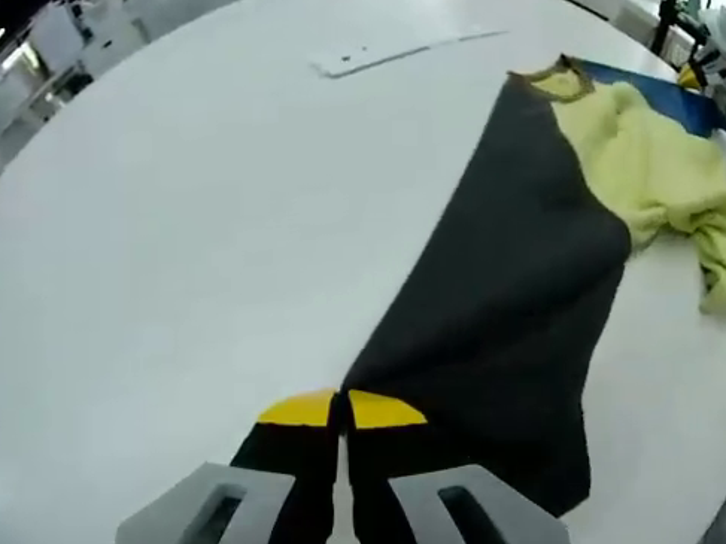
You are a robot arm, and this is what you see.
- camera to pixel (380, 388) distance pls
1: 14 cm
2: 9 cm
- 1: 14 cm
- How far is pixel (506, 274) from where the picture was taken?
1: 35 cm
2: 24 cm
3: 16 cm
4: 11 cm
- 3: 16 cm
- In terms of distance from the camera, does pixel (464, 318) exceed pixel (392, 158)?
1: Yes
2: No
- 2: No
- What depth does the camera see pixel (151, 78) at?
1: 8 cm
2: 17 cm
3: 36 cm
- 3: 36 cm
- what is distance of pixel (278, 240) to the camera
1: 39 cm
2: 20 cm
3: 5 cm
4: 10 cm
- 2: 20 cm
